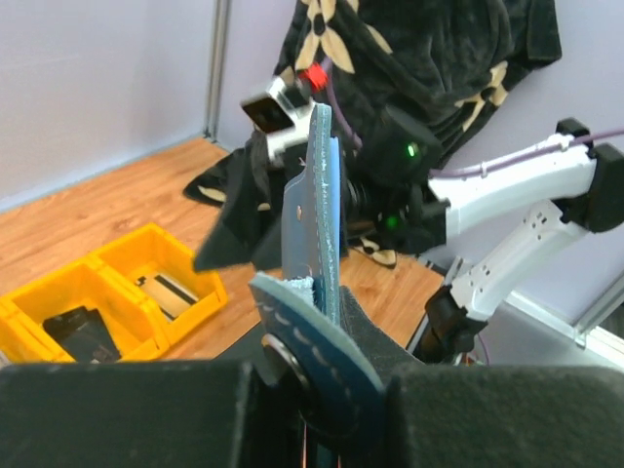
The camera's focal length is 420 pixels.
What's the distance to the point at <101, 186> from the camera position (centimeters)?
=> 87.0 centimetres
I want to know how far the point at <60, 223> is from the camera. Give it in centimeters.
=> 76.6 centimetres
Give the depth of the point at <619, 195> relative to the camera. Give it in centimeters.
=> 47.1 centimetres
